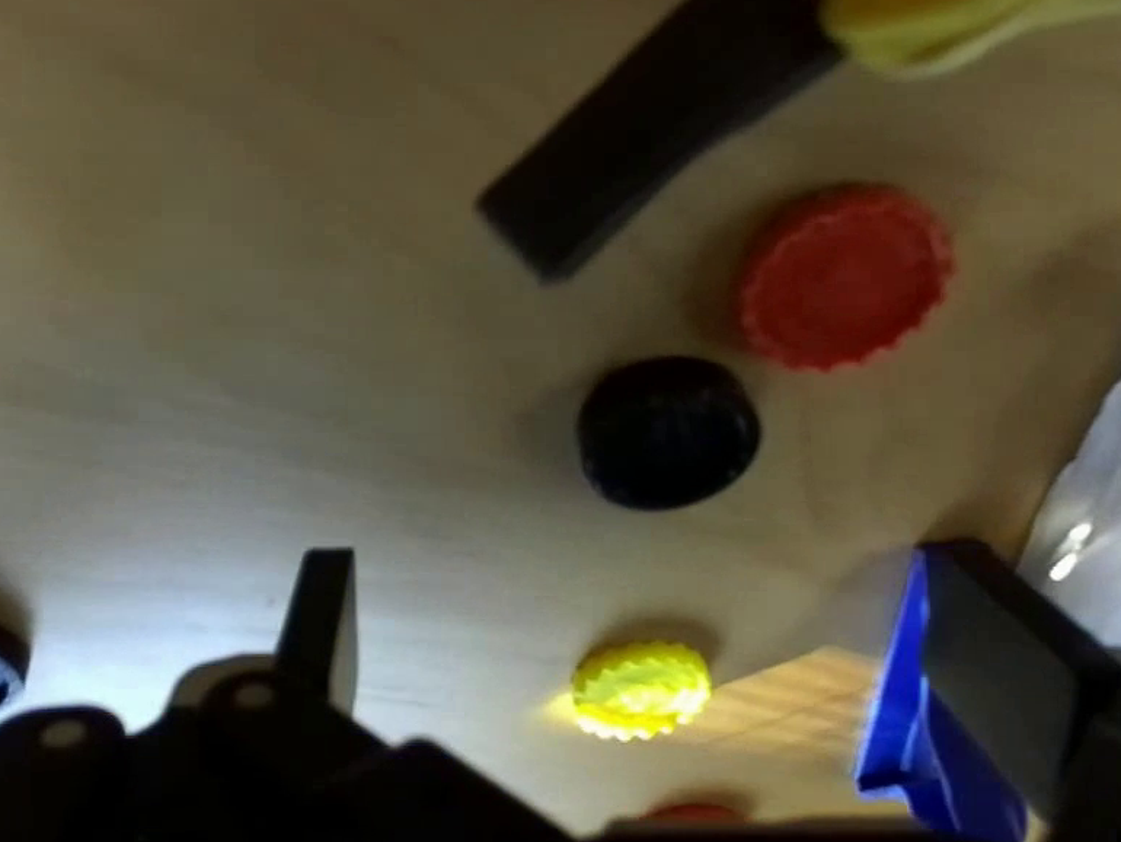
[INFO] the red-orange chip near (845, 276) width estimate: 3.3 centimeters.
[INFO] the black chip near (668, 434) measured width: 3.0 centimeters.
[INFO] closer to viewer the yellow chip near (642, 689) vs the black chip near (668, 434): The black chip.
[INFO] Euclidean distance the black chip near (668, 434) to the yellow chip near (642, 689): 8.3 centimeters.
